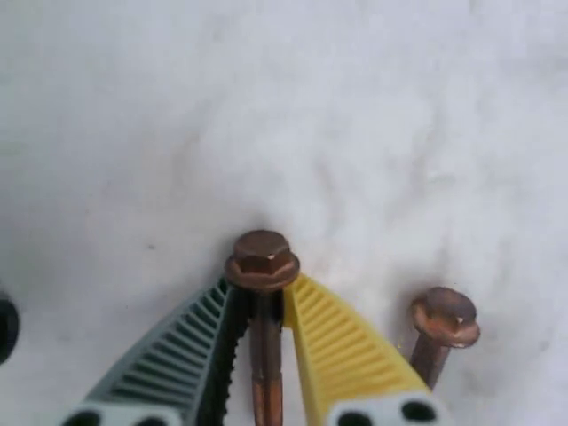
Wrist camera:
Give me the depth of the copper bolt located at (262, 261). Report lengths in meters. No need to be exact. 0.11
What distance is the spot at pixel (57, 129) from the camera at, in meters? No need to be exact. 0.11
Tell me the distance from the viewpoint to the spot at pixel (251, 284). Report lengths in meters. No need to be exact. 0.11
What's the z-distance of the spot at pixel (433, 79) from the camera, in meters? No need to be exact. 0.11
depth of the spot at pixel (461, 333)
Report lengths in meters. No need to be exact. 0.12
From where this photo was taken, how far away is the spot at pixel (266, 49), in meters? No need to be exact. 0.11
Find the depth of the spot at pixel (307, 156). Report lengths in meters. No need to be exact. 0.12
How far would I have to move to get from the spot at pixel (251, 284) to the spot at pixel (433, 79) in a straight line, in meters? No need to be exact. 0.08
